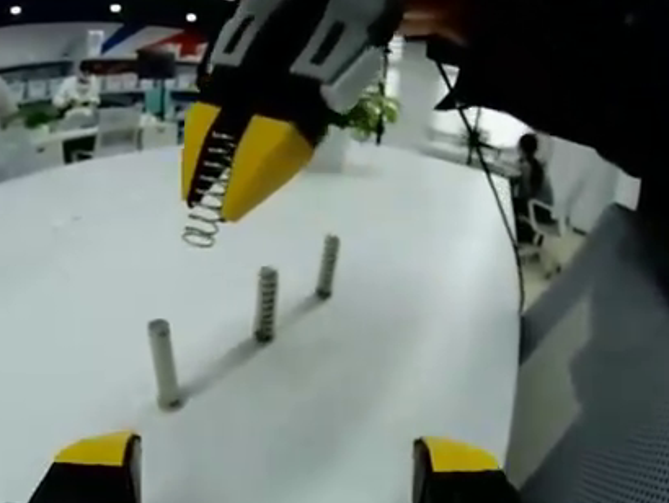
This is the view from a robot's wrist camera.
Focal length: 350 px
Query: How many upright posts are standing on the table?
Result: There are three upright posts on the table.
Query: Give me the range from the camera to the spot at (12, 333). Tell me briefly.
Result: About 18.5cm.
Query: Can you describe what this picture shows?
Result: A robot gripper with yellow and black fingers holds a metal spring above a white table where a row of upright pins stands, with an office in the background.
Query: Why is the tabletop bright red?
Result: It isn't red; the tabletop is white.
